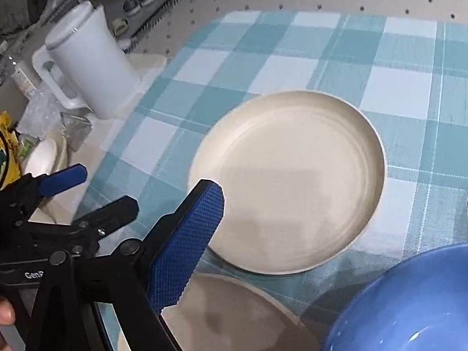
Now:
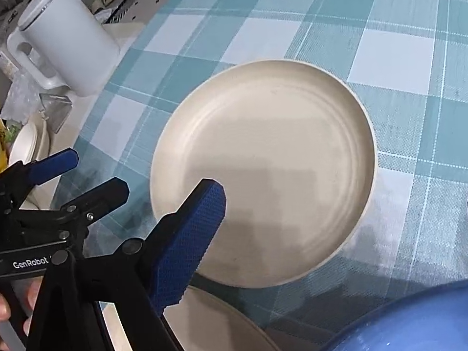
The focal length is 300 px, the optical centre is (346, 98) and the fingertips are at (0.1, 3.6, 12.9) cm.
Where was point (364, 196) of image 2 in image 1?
[375, 201]
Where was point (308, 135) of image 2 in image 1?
[327, 152]
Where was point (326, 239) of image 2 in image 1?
[343, 235]
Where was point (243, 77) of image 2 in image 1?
[270, 105]
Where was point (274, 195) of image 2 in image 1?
[298, 200]
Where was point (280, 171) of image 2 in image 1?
[303, 181]
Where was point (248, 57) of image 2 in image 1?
[273, 88]
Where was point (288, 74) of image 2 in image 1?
[311, 103]
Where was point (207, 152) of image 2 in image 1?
[240, 166]
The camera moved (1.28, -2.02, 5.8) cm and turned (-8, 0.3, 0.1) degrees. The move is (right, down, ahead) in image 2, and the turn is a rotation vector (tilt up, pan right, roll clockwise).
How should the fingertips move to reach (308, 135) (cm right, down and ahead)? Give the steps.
In image 1: (327, 152)
Lens distortion: small
With the camera's turn undone = (327, 152) rotated by (8, -0.3, -0.1) degrees = (326, 110)
Parallax in y = 110 - 135 = -25 px
Pixels from centre = 110 - 98 = 12 px
Depth = (focal length · move down - pixels from centre · move ahead) / parallax = (300 · (-2.02) - 12 · 5.8) / (-25) = (-606 - 69.6) / (-25) = -675.6 / (-25) = 27.0 cm
Right of the camera = (x - centre x) · depth / focal length = (308 - 346) · 27.0 / 300 = -3.4 cm
Down from the camera = (y - centre y) · depth / focal length = (135 - 98) · 27.0 / 300 = 3.3 cm
From the fingertips = (right, down, depth) - fingertips = (-3.4, 3.3, 27.0) - (0.1, 3.6, 12.9) = (-3.5, -0.3, 14.1) cm
Between the fingers? no
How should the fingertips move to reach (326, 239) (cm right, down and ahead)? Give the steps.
In image 1: (343, 235)
Lens distortion: noticeable, but triangulation still works here
With the camera's turn undone = (343, 235) rotated by (8, -0.3, -0.1) degrees = (342, 187)
Parallax in y = 187 - 239 = -52 px
Pixels from centre = 187 - 98 = 89 px
Depth = (focal length · move down - pixels from centre · move ahead) / parallax = (300 · (-2.02) - 89 · 5.8) / (-52) = (-606 - 516.2) / (-52) = -1122.2 / (-52) = 21.6 cm
Right of the camera ≈ -1.6 cm
Down from the camera ≈ 11.0 cm
From the fingertips = (right, down, depth) - fingertips = (-1.6, 11.0, 21.6) - (0.1, 3.6, 12.9) = (-1.7, 7.4, 8.7) cm
Between the fingers? no
